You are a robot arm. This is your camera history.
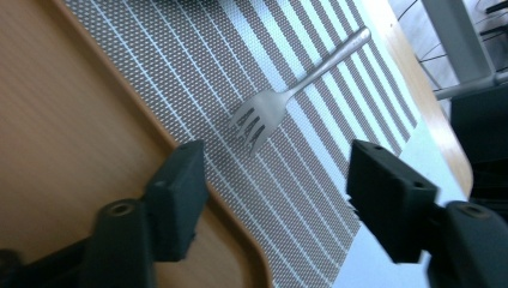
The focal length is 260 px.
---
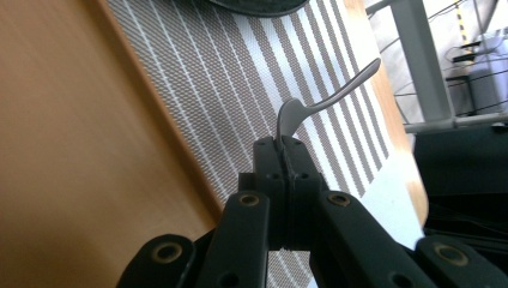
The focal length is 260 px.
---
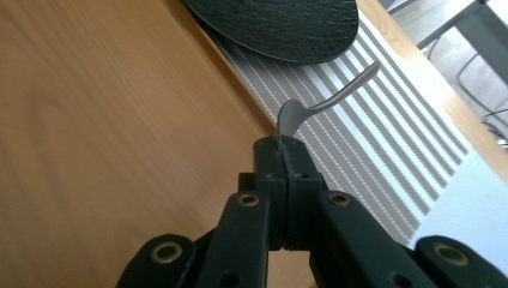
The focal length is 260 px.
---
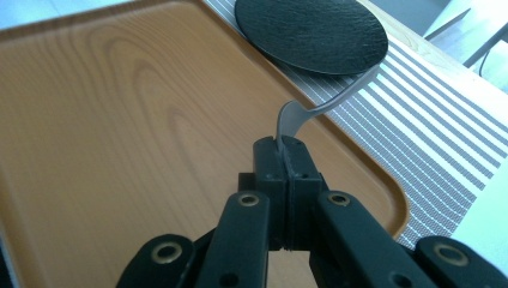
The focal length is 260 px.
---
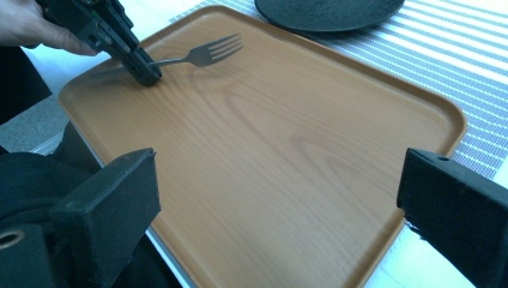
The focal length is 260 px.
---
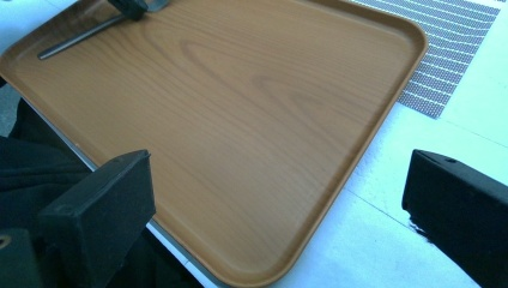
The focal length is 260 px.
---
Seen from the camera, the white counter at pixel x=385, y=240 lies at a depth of 164 millimetres.
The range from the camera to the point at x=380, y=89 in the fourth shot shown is 318 millimetres.
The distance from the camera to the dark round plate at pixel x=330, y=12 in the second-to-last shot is 363 millimetres.
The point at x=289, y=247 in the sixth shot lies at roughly 165 millimetres from the camera.
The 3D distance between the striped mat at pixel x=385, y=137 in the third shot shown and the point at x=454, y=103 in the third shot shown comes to 155 millimetres.
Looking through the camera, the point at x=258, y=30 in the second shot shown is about 173 millimetres away.
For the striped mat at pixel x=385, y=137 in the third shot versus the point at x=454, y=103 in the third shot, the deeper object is the point at x=454, y=103 in the third shot.
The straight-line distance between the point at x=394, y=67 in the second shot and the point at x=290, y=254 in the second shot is 2369 millimetres.
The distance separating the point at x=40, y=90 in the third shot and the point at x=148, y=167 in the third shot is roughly 83 millimetres.
